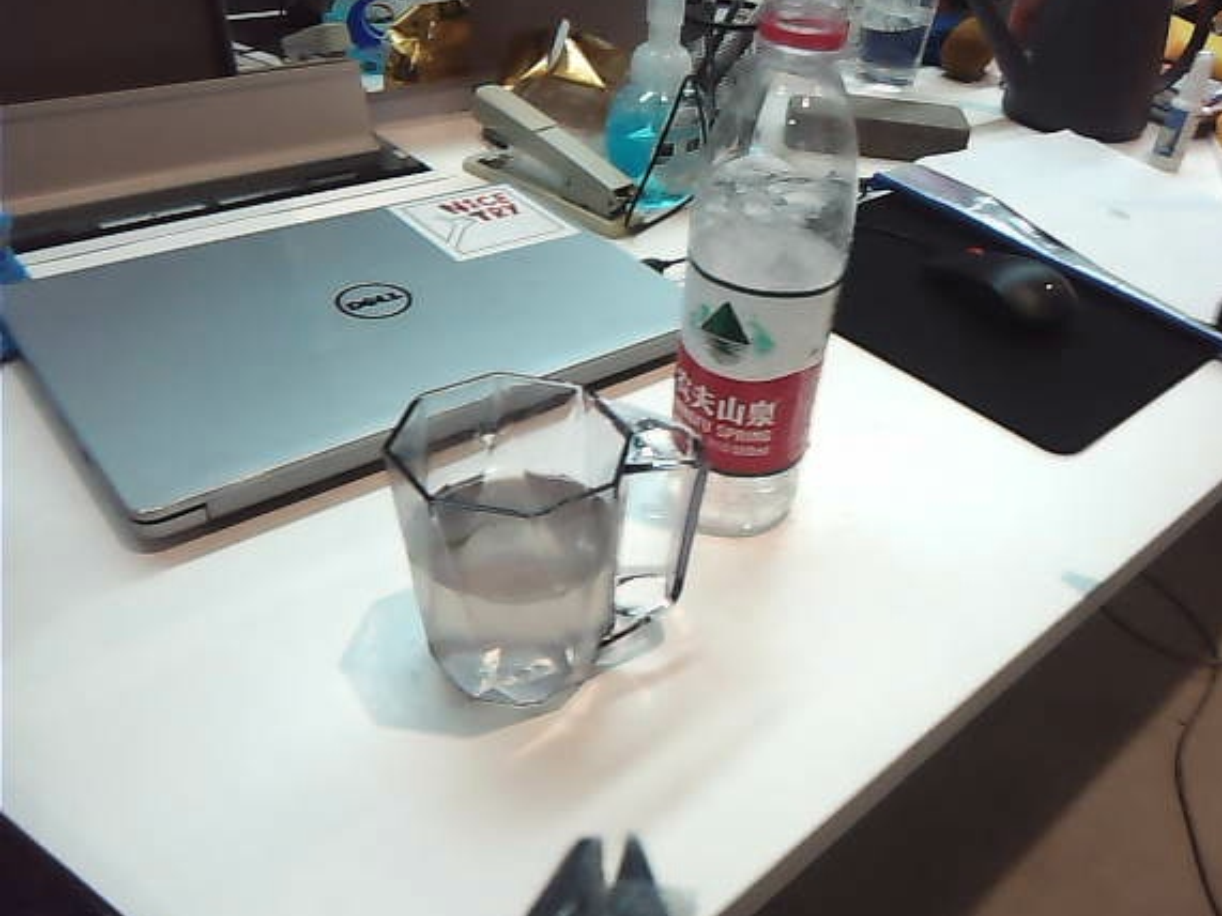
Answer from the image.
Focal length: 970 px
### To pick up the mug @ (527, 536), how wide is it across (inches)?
Roughly 4 inches

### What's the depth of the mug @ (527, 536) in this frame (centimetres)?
Roughly 30 centimetres

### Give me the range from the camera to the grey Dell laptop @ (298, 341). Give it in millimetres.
Roughly 497 millimetres

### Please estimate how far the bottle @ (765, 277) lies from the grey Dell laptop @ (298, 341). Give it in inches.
Roughly 10 inches

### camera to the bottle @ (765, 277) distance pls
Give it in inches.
Roughly 15 inches

